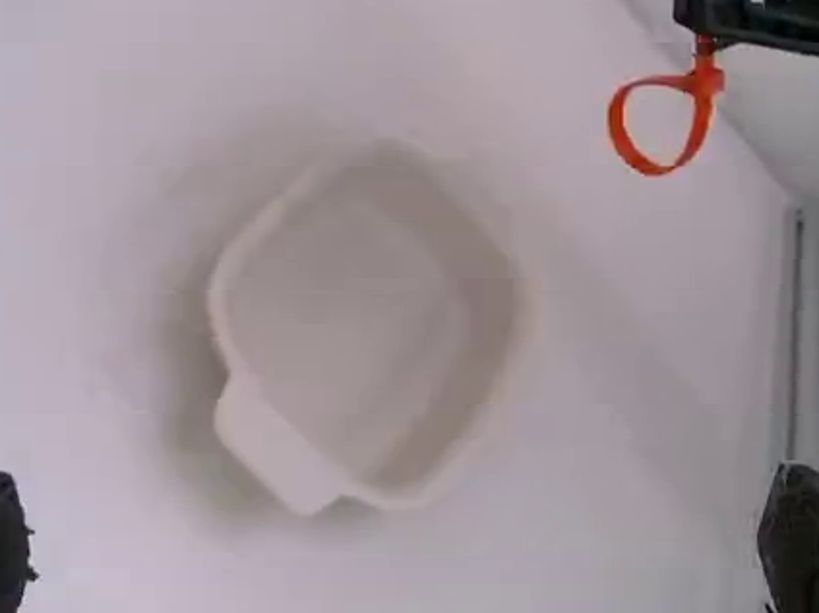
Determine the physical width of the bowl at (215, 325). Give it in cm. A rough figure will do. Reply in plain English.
About 14cm across.
